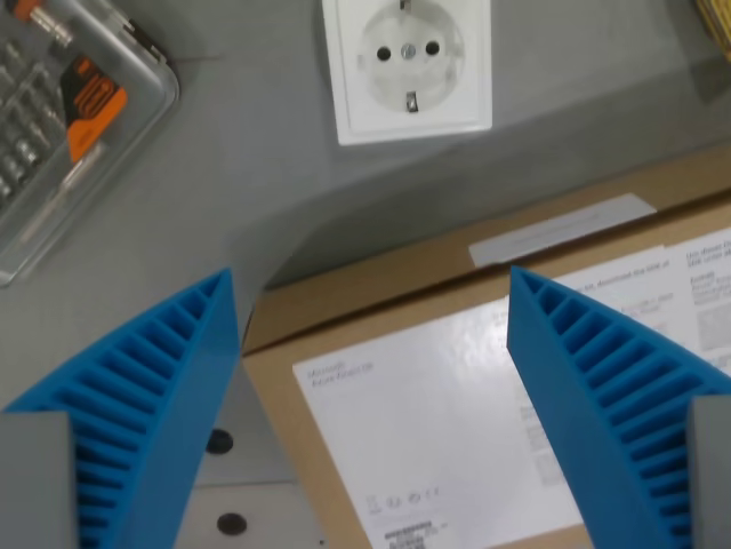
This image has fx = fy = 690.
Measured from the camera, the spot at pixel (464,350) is 29.5cm away.
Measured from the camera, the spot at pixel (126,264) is 34.3cm away.
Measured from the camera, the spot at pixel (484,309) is 28.7cm away.
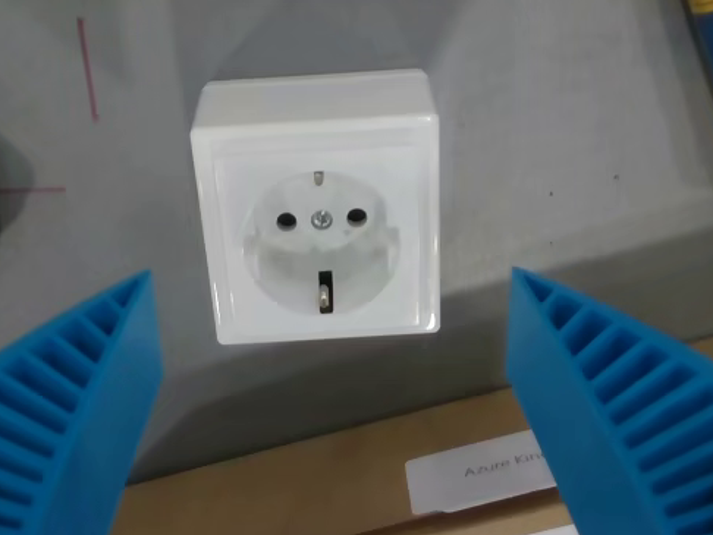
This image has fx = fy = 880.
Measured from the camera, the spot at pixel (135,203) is 26.9cm away.
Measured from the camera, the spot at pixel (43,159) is 26.2cm away.
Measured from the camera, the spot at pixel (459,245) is 28.0cm away.
